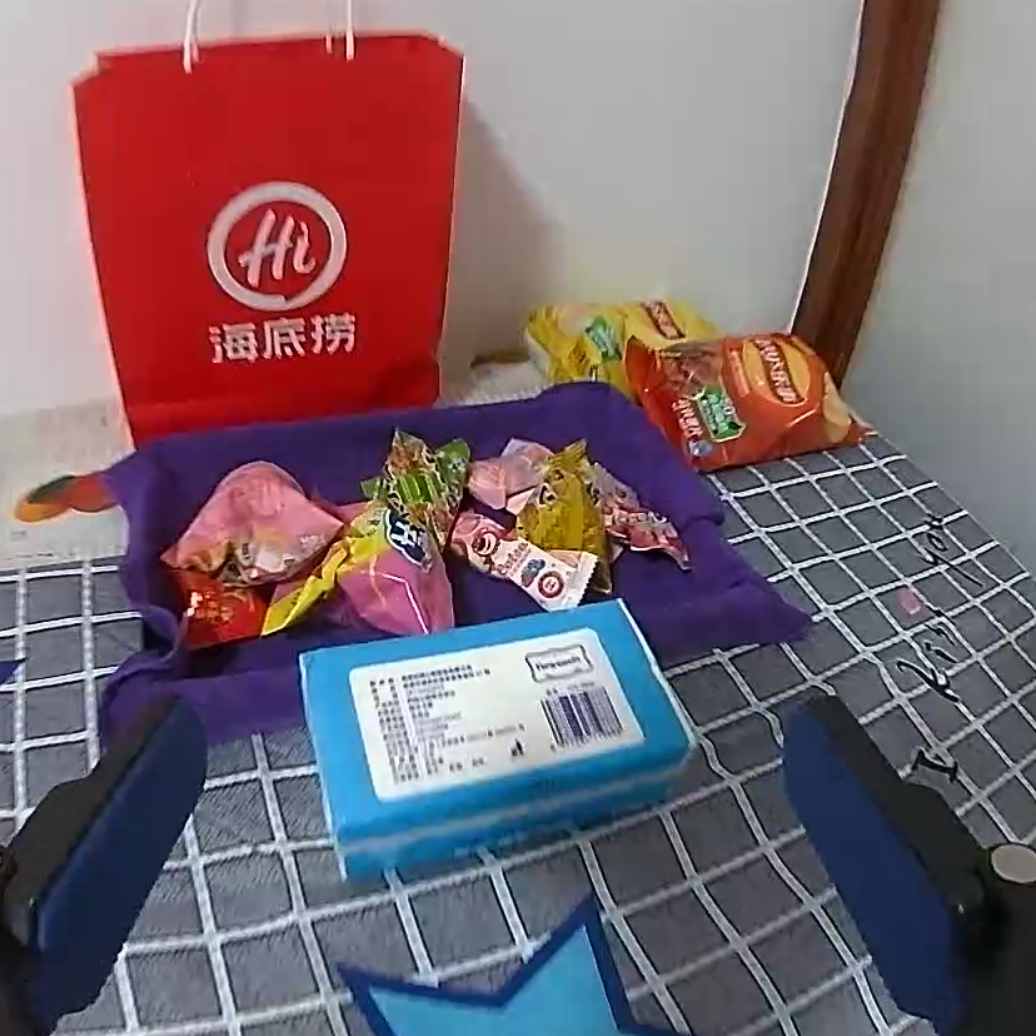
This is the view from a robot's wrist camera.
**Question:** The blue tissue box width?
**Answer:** Approximately 97 millimeters

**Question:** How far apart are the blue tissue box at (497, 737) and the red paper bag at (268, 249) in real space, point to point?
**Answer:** Approximately 312 millimeters

